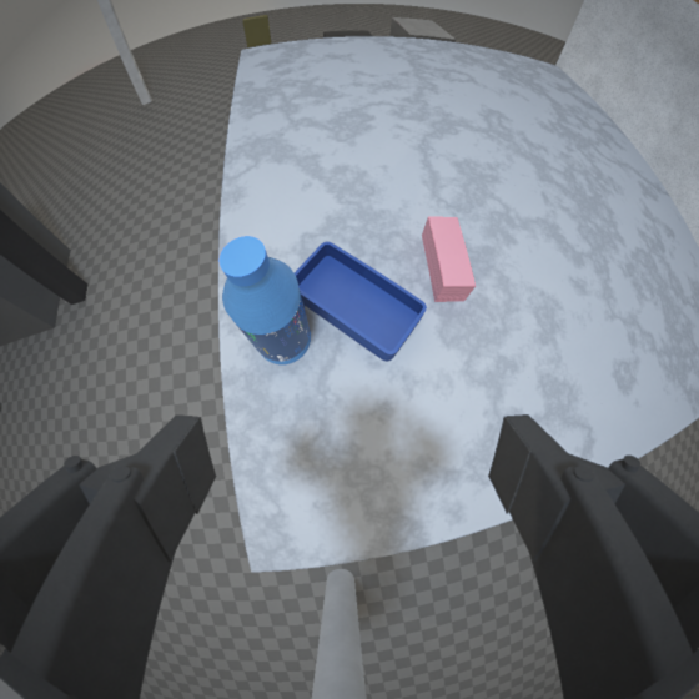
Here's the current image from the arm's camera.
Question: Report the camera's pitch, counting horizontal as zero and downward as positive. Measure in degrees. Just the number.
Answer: 73

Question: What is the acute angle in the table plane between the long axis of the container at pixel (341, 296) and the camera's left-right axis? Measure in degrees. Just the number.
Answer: 37

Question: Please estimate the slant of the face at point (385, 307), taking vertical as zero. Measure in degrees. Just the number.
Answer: 90

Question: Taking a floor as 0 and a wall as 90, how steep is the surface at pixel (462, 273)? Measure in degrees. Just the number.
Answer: 0

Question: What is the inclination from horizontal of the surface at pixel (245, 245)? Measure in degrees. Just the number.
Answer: 0

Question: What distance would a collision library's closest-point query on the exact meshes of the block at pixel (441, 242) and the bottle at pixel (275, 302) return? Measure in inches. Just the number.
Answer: 5

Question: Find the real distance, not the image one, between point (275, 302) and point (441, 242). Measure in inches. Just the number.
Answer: 8

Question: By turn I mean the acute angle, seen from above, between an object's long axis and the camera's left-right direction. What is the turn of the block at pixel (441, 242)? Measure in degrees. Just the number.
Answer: 86

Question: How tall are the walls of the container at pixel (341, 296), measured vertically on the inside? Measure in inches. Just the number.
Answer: 1

